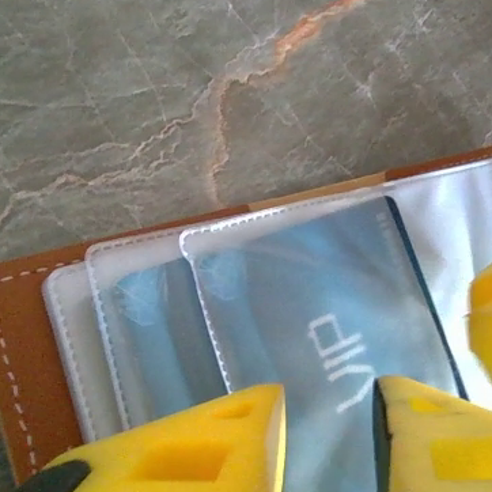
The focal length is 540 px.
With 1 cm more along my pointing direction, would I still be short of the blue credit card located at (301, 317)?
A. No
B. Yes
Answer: B
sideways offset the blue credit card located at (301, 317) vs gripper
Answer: left: 0.6 cm
